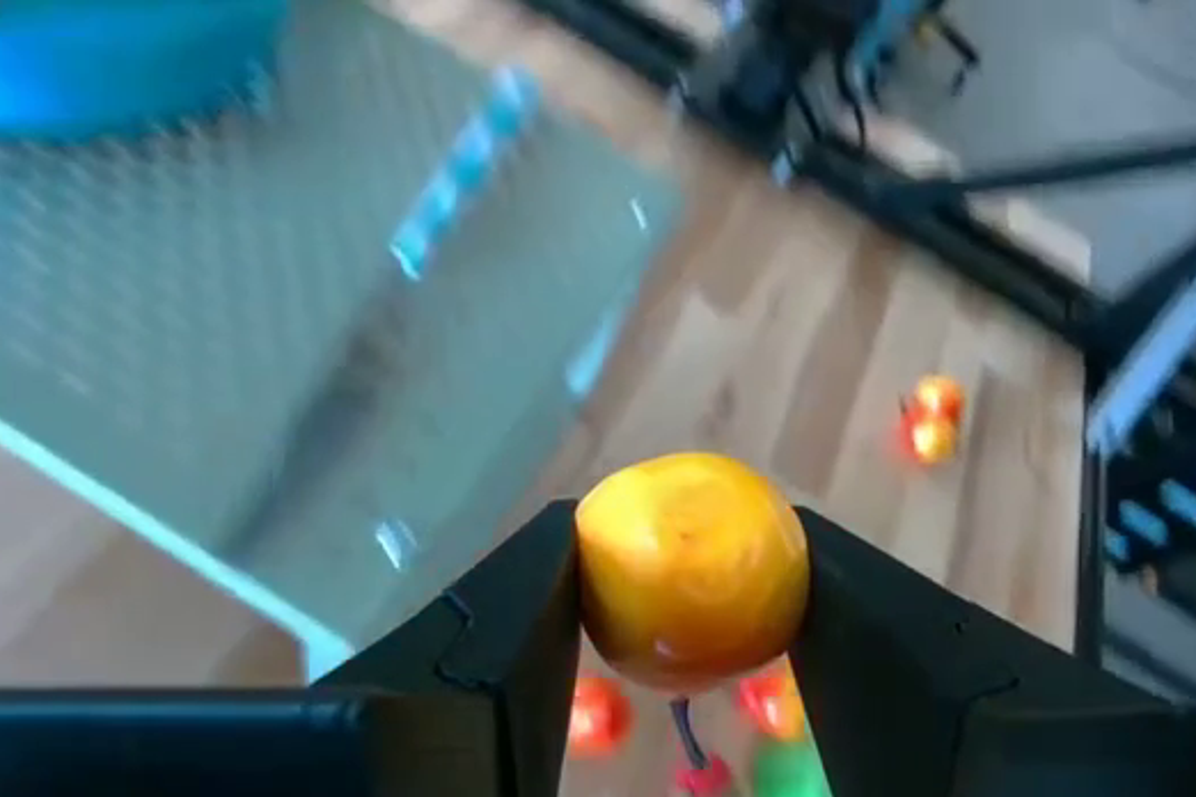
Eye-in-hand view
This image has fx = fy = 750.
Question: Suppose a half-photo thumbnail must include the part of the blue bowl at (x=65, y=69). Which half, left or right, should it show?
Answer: left

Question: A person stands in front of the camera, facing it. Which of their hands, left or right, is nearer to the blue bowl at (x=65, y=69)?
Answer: right

